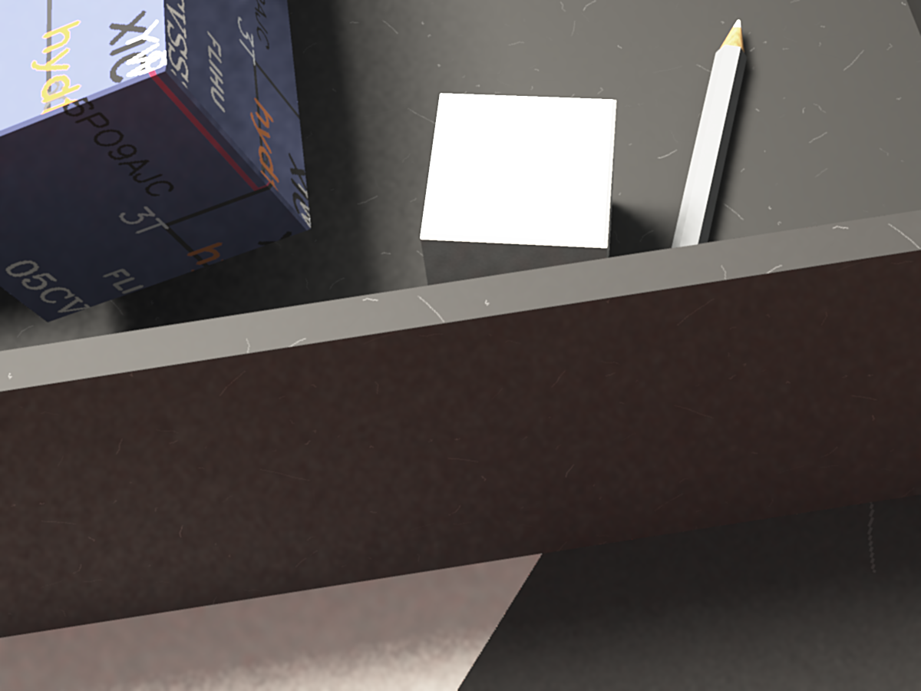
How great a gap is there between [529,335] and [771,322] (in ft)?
0.160

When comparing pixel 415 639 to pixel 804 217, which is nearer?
pixel 415 639

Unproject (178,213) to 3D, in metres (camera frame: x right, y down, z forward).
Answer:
(-0.068, -0.032, 0.352)

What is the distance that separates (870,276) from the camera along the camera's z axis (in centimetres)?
27.7

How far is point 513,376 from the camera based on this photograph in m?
0.291

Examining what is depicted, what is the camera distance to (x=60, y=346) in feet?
0.896

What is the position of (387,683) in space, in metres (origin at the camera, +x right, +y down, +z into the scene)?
(-0.018, 0.083, 0.359)

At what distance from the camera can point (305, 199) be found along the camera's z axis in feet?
1.211

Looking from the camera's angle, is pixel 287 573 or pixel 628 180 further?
pixel 628 180

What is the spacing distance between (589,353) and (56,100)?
5.10 inches

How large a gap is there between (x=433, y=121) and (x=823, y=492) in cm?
16.4

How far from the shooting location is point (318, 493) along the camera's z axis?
325 mm

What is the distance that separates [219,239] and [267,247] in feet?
0.198

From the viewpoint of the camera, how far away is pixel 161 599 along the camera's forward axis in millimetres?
365

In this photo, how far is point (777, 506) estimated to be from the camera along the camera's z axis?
36.9 centimetres

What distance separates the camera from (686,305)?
0.277m

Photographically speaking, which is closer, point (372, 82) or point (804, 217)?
point (804, 217)
